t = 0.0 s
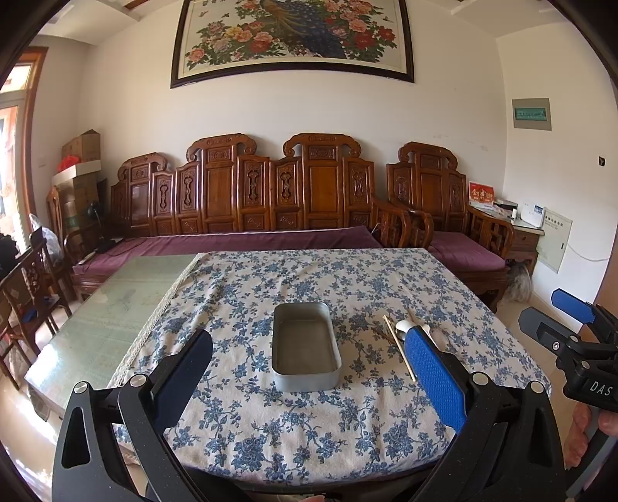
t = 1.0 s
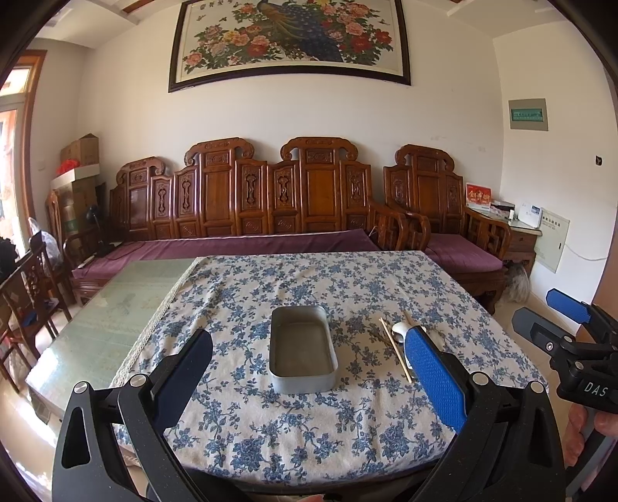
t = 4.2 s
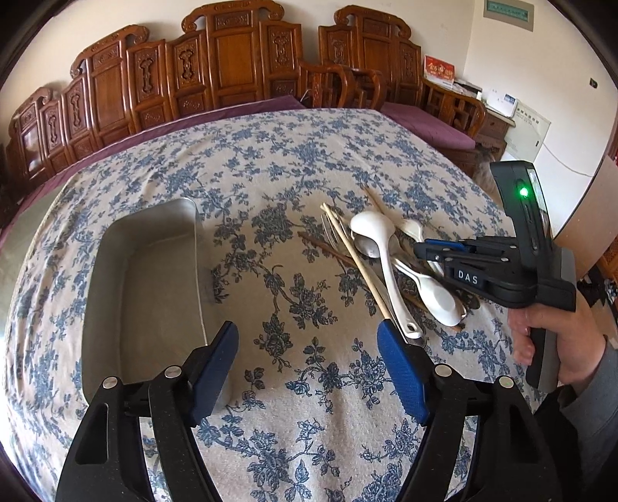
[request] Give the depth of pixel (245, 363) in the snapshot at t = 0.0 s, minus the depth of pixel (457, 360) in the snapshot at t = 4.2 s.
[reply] 26.0 centimeters
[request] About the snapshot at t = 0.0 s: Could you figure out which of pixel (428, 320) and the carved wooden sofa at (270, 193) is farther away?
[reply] the carved wooden sofa at (270, 193)
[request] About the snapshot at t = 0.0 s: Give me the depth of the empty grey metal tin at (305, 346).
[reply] 49.3 centimeters
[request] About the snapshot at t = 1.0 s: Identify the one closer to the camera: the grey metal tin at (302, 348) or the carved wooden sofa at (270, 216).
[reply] the grey metal tin
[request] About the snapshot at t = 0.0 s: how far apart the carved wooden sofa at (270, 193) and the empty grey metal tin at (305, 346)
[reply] 123.8 centimeters
